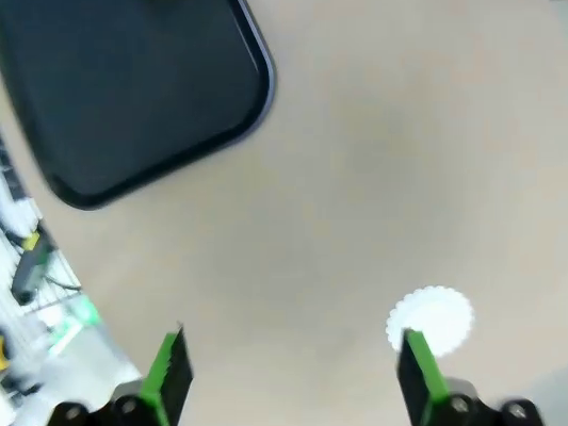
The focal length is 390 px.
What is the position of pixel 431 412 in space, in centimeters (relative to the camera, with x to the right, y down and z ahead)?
(3.9, 5.3, 8.8)

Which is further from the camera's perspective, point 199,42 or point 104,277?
point 104,277

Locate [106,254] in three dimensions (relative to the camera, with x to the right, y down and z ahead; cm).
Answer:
(-19.7, 4.3, 39.6)

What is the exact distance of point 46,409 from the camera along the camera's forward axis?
1.417ft

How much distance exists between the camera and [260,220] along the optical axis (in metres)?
0.367

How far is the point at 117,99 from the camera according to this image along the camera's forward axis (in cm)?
33.5

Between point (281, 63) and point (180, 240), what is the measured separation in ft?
0.650

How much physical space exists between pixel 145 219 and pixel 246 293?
0.130 meters

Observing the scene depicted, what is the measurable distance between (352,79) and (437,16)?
98 mm

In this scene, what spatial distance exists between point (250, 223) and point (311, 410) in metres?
0.265

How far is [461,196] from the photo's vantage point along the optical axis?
341 millimetres

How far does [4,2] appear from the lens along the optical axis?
0.995 ft

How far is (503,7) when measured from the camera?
0.277 meters

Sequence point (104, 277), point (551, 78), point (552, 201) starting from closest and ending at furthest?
point (551, 78) < point (552, 201) < point (104, 277)

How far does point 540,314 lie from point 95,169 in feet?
1.718

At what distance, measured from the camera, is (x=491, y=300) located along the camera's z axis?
375 millimetres

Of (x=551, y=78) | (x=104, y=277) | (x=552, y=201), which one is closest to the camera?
(x=551, y=78)

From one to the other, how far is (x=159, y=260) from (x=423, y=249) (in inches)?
10.69

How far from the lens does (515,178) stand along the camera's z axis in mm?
329

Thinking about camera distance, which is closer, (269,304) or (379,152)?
(379,152)

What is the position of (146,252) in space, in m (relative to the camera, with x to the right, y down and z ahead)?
(-0.146, 0.041, 0.390)

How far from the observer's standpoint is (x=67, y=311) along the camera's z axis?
1.951 ft

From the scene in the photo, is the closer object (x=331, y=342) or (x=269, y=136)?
(x=269, y=136)
